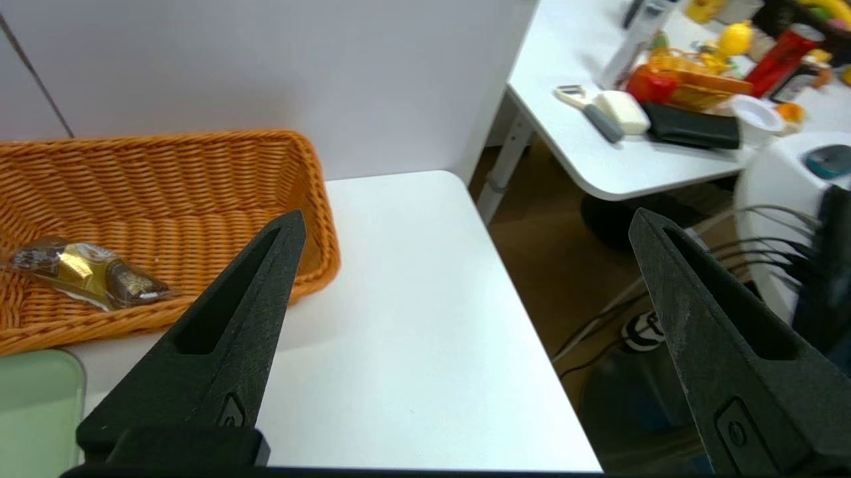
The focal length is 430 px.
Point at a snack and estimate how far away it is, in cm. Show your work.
Position in the image: (84, 273)
Opposite edges: (80, 300), (102, 247)
Apparent size = √((102 − 80)² + (300 − 247)²) = 57 px
Actual size ≈ 4.7 cm
Distance = focal length × actual size / apparent size = 430 × 4.7 / 57 = 35.5 cm
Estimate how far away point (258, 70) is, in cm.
38.7
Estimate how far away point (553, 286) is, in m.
1.46
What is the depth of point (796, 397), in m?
0.07
